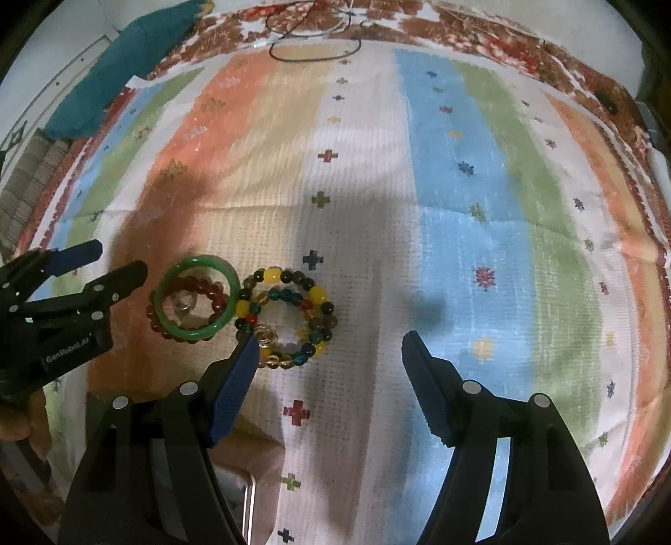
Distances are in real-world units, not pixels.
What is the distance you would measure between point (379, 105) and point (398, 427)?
1.078 feet

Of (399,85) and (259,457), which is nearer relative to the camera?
(259,457)

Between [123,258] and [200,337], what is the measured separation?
0.467ft

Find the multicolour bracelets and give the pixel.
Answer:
[272,276]

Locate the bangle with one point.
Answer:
(197, 259)

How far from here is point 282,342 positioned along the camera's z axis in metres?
0.18

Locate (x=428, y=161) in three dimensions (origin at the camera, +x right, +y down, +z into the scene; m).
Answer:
(0.092, -0.111, 0.226)

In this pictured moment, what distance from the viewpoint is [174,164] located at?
250 mm

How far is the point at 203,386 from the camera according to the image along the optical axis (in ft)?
0.24

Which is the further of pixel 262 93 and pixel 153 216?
pixel 262 93

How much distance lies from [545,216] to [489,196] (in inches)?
2.98

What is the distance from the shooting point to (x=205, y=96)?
0.30m

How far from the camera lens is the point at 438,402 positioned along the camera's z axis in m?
0.07

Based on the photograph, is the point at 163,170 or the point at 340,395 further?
the point at 163,170

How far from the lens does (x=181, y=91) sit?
1.066 feet

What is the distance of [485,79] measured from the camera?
0.993ft

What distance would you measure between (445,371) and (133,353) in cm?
24.2

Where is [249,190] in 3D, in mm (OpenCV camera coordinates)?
(-81, -80, 227)

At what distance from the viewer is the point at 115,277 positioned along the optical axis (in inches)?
4.35
